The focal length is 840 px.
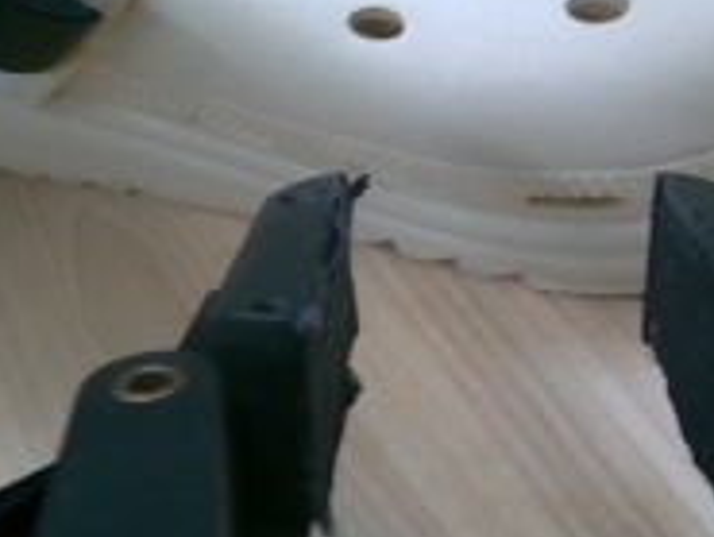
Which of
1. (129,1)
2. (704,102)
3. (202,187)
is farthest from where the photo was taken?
(202,187)

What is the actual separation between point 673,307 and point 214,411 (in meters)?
0.05

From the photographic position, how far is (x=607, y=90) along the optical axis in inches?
4.97

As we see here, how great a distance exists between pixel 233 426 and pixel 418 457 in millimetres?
102

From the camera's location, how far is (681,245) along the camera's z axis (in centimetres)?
8.7

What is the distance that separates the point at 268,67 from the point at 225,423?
93 millimetres

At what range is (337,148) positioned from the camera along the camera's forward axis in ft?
0.52

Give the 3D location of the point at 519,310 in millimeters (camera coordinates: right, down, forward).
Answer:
(35, 9, 177)

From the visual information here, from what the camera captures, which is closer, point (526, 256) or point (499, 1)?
point (499, 1)

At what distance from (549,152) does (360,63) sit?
1.38 inches

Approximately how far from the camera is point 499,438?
168 millimetres

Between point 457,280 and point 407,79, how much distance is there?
6.0 cm

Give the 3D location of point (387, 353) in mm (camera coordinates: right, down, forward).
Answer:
(7, 18, 184)

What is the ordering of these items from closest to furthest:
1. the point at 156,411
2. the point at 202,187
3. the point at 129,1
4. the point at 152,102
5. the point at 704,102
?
the point at 156,411 < the point at 704,102 < the point at 129,1 < the point at 152,102 < the point at 202,187

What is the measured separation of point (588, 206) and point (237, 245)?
96 millimetres

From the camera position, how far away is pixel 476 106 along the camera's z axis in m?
0.13

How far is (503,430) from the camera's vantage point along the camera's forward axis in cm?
16.9

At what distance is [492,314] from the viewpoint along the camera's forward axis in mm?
179

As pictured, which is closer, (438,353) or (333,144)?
(333,144)

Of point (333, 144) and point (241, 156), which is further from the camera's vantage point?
point (241, 156)

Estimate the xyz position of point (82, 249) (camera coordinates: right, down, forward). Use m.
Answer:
(-0.071, -0.006, 0.227)

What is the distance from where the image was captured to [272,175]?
0.602ft

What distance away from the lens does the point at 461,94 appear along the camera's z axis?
13.4 centimetres
